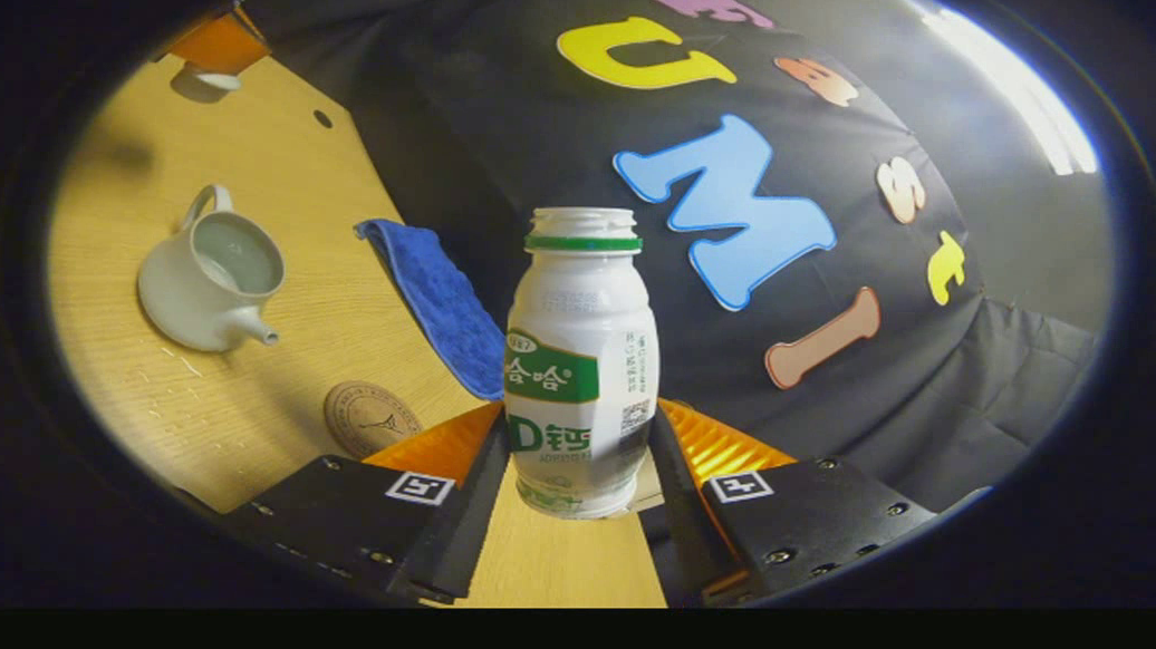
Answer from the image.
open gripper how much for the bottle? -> 5.4 centimeters
